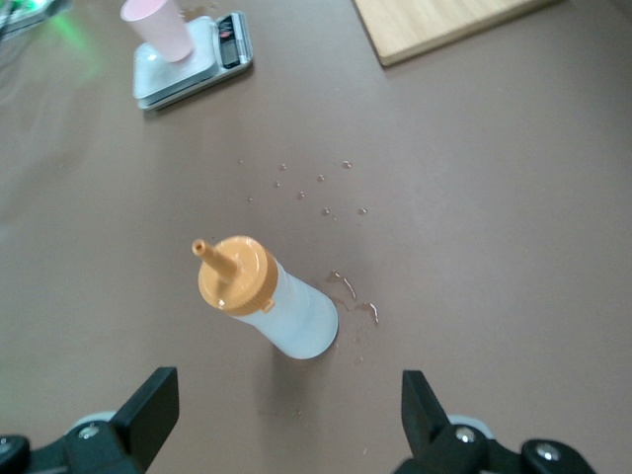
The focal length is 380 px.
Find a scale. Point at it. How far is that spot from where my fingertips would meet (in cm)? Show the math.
Where the fingertips would meet: pixel (293, 377), depth ≈ 16.4 cm
Scale: pixel (220, 56), depth ≈ 60.5 cm
Forward = object depth - fingertip depth = 60.5 - 16.4 = 44.1 cm
Right of the fingertips ≈ -14.5 cm
Down from the fingertips ≈ -34.9 cm
Distance = √(forward² + right² + down²) = √(44.1² + (-14.5)² + (-34.9)²) = 58.1 cm
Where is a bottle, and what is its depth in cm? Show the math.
Location: (242, 280)
Edge pixels: (243, 321), (281, 264)
Apparent span = √((281 - 243)² + (321 - 264)²) = 69 px
True span ≈ 4.8 cm
Distance from the camera = focal length · true span / apparent span = 380 · 4.8 / 69 = 26.4 cm
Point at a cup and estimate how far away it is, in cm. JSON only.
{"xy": [156, 22], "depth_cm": 53.7}
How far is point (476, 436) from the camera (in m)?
0.102
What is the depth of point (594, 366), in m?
0.309
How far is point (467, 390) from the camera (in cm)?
32.8
